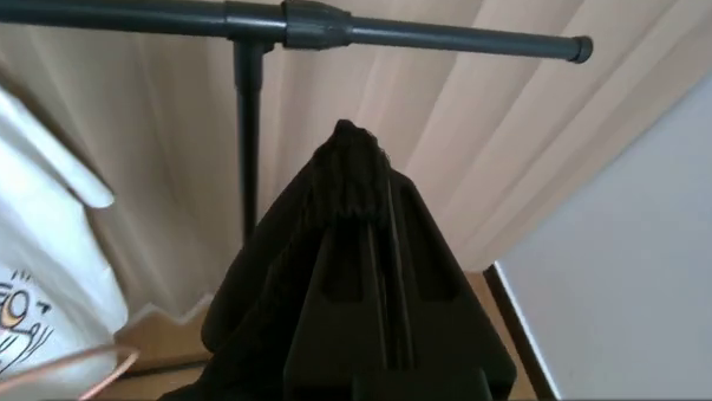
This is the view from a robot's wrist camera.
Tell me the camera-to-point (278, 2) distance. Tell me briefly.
The camera is separated from point (278, 2) by 50.7 centimeters.
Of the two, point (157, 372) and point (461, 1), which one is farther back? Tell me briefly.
When point (157, 372) and point (461, 1) are compared by camera distance, the farther is point (157, 372).
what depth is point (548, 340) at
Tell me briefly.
Along the camera's viewing axis, point (548, 340) is 132.2 centimeters out.
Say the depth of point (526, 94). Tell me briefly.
Point (526, 94) appears at a camera distance of 76.5 centimeters.
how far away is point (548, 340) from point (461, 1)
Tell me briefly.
The straight-line distance between point (461, 1) and point (548, 340) is 119.4 centimeters.
